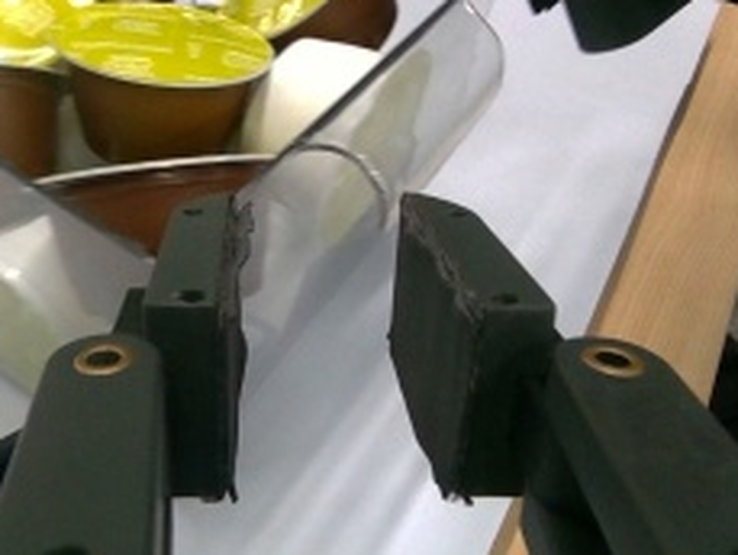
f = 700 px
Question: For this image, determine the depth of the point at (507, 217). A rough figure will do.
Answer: roughly 26 cm

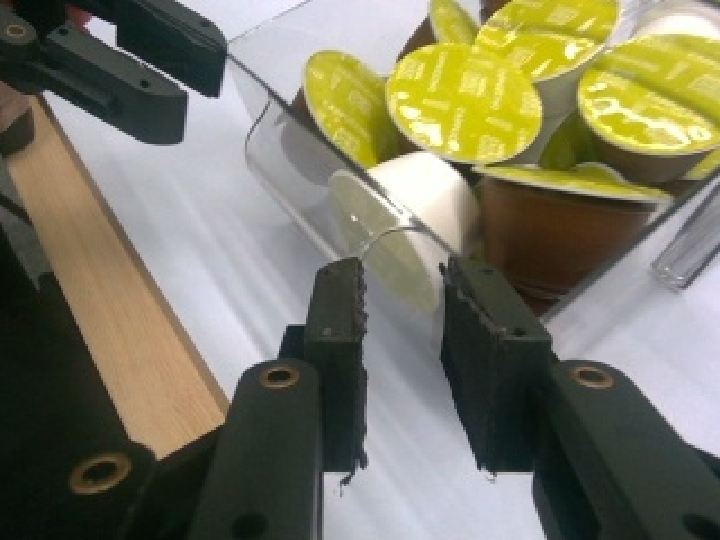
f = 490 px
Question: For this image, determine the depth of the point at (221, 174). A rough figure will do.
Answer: roughly 28 cm

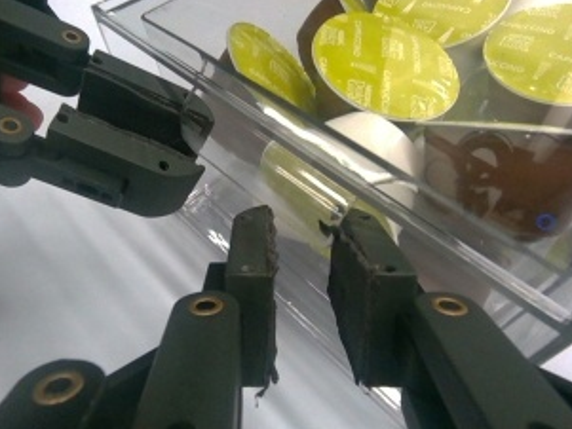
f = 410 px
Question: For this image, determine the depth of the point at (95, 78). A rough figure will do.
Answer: roughly 12 cm

